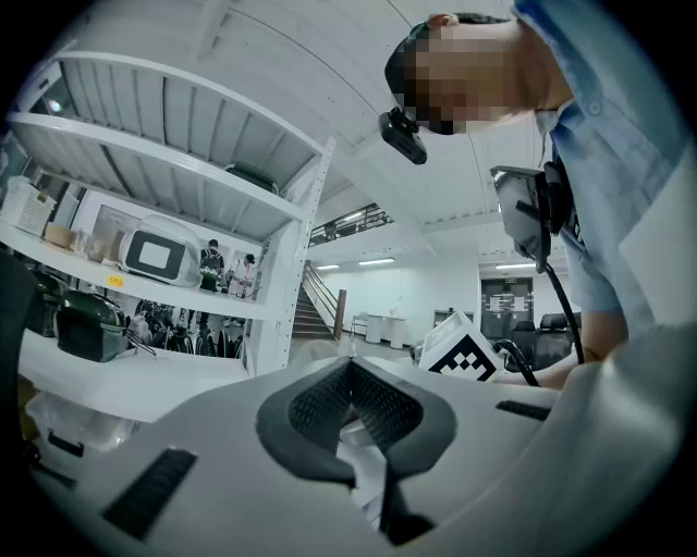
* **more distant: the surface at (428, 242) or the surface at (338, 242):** The surface at (338, 242)
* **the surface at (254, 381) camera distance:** 7 cm
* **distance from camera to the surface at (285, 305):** 60 cm
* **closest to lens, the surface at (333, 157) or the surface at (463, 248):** The surface at (333, 157)
